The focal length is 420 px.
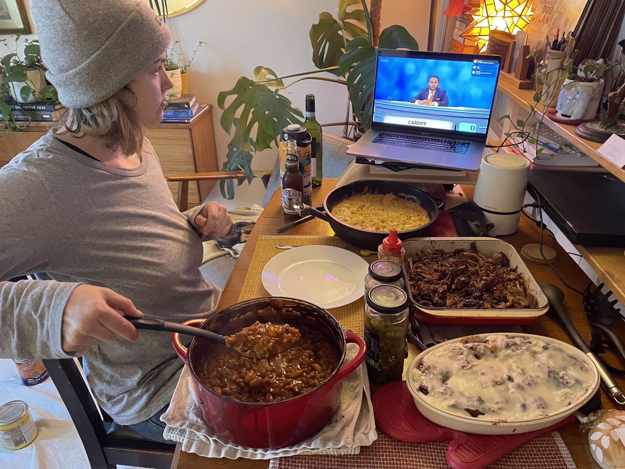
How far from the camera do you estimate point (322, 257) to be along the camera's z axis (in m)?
1.18

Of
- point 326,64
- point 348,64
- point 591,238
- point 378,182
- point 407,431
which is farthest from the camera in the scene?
point 326,64

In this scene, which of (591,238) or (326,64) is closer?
(591,238)

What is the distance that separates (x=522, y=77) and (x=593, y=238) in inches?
37.4

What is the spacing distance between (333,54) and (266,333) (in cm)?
221

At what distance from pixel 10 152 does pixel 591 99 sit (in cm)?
341

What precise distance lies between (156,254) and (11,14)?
290 centimetres

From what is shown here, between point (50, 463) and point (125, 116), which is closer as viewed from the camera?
point (125, 116)

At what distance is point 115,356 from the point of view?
1116mm

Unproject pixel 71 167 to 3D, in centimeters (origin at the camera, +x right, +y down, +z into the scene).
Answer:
(-56, -16, 99)

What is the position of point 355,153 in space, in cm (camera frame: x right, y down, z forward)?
(15, -28, 146)

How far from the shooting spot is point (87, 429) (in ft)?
3.77

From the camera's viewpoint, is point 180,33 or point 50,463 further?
point 180,33

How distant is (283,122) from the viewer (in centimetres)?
209

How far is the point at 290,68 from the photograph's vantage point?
296 centimetres

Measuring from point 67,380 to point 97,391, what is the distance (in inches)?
5.0

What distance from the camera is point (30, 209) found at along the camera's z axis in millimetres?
896

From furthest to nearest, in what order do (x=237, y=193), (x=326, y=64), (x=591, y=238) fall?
(x=237, y=193), (x=326, y=64), (x=591, y=238)

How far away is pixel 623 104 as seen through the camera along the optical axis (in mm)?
1110

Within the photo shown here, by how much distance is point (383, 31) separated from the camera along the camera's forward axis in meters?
2.11

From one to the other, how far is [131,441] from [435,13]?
2.78 metres

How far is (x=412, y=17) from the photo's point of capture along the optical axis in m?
2.76

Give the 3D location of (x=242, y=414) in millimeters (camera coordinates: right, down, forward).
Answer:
(-103, 265, 627)
